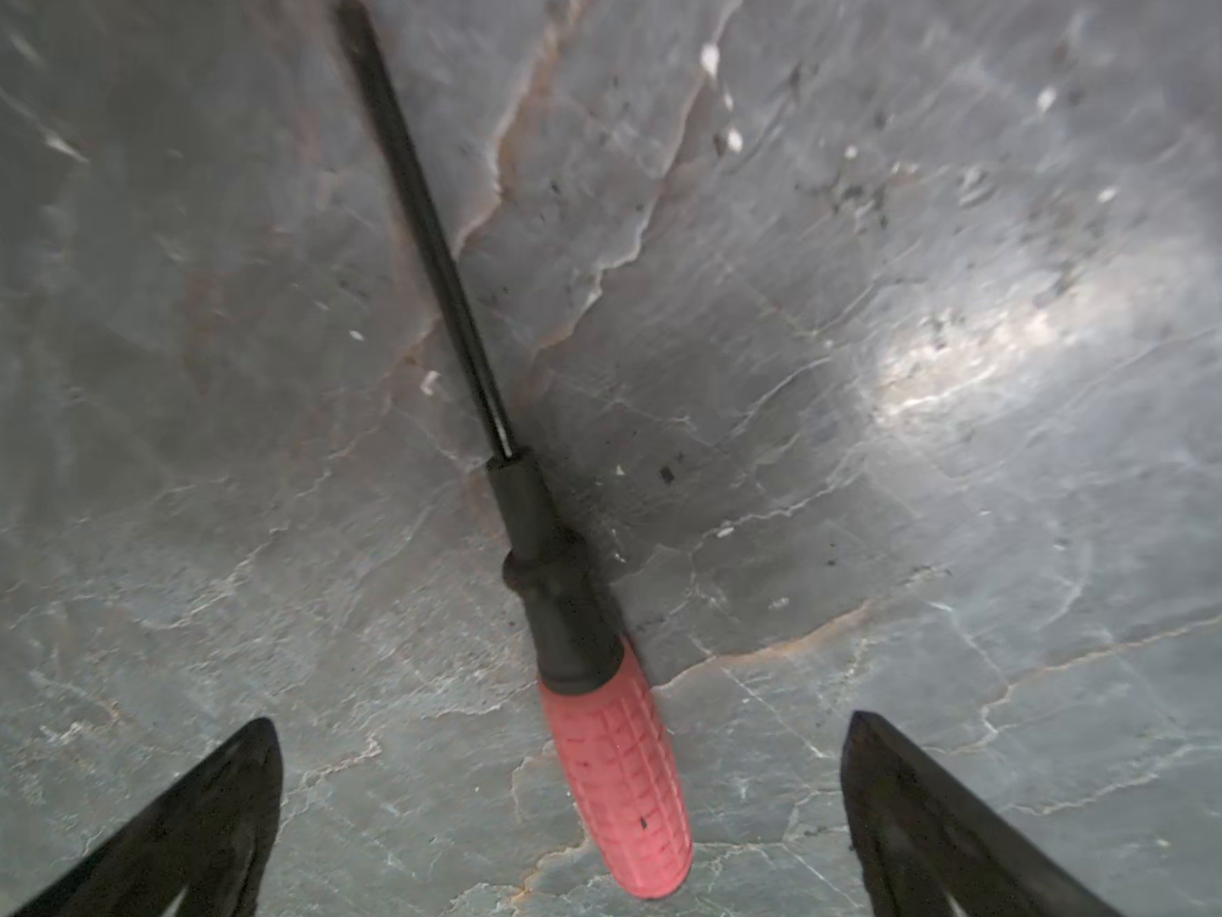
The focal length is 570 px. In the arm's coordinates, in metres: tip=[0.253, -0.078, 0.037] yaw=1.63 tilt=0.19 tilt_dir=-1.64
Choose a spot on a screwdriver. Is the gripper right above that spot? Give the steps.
Screwdriver: pixel (613, 744)
Spot straight below the gripper: (574, 684)
Gap right in the picture ~ 0.008 m
Gap up in the picture ~ -0.010 m
Picture right, in the arm's axes = (cos(yaw), sin(yaw)) = (cos(1.63), sin(1.63)) = (-0.059, 0.998)
Picture up, in the arm's axes = (-sin(yaw), cos(yaw)) = (-0.998, -0.059)
Move = gap right * picture right + gap up * picture up = 0.008 * (-0.059, 0.998) + (-0.010) * (-0.998, -0.059) = (0.010, 0.009) m
New position = tip + move = (0.253, -0.078) + (0.010, 0.009) = (0.263, -0.069) m
Distance to move = sqrt(0.010**2 + 0.009**2) = 0.013 m
Lined up (within 0.02 m)? 0.013 < 0.02, so yes
